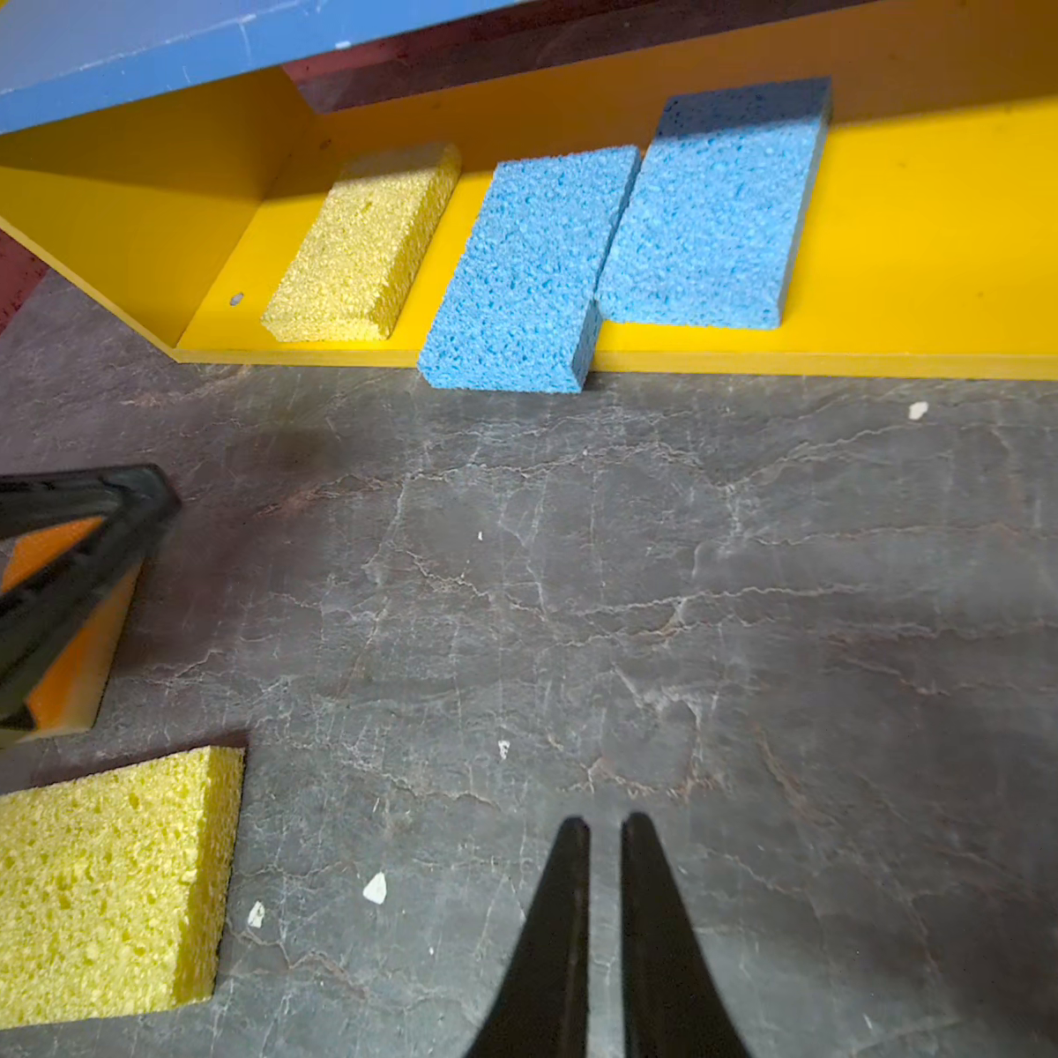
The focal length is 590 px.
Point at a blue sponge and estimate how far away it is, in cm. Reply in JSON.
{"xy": [708, 233], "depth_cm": 23.9}
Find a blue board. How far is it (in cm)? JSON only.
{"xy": [55, 60], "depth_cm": 20.4}
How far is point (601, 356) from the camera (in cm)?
25.3
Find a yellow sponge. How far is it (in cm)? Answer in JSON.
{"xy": [338, 299], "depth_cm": 29.8}
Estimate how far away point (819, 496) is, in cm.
20.7
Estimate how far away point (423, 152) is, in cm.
33.3
